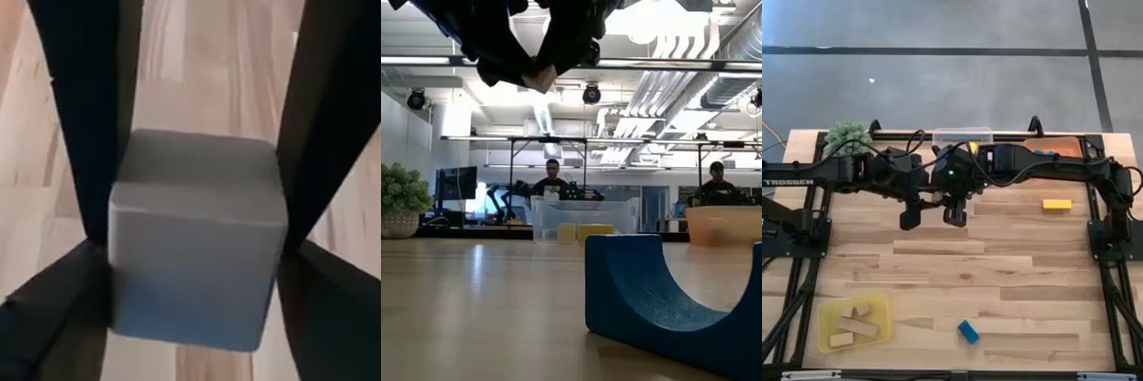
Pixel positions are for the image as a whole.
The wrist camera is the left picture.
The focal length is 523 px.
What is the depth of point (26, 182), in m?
0.352
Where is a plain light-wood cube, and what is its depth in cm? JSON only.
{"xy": [198, 240], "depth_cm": 9.1}
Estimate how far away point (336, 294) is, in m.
0.080
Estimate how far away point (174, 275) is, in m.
0.096
